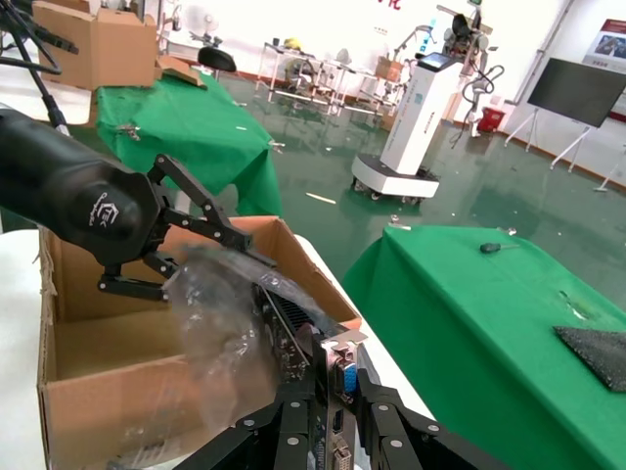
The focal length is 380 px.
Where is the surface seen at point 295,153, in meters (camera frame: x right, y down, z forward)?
(-0.185, -0.809, 3.690)

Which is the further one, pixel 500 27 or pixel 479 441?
pixel 500 27

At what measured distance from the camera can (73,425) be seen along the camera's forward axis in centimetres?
31.0

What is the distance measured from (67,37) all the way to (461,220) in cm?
302.5

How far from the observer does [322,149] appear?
4035mm

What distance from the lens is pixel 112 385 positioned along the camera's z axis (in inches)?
12.09

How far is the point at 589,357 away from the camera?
807 mm

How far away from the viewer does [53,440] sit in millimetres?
309

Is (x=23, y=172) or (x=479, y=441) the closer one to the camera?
(x=23, y=172)

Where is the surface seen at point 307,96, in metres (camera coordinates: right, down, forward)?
(-0.109, -2.045, 5.556)

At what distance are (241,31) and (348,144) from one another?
2.22 meters

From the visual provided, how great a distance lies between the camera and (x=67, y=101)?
124.2cm

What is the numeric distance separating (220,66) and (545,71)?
19.199 ft

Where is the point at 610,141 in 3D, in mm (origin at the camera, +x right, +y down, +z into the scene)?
(4678, -1518, 5994)

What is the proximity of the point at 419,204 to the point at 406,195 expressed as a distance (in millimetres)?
365

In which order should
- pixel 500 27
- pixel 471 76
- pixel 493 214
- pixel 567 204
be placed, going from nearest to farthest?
1. pixel 471 76
2. pixel 493 214
3. pixel 567 204
4. pixel 500 27

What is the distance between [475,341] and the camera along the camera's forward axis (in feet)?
2.67

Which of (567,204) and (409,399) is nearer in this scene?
(409,399)

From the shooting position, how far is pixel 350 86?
5.92 metres

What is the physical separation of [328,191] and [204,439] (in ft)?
9.17

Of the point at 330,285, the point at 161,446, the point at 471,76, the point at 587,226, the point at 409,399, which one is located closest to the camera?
the point at 161,446

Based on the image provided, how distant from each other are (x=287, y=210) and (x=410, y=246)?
168.8cm

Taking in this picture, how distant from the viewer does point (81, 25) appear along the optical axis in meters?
1.25
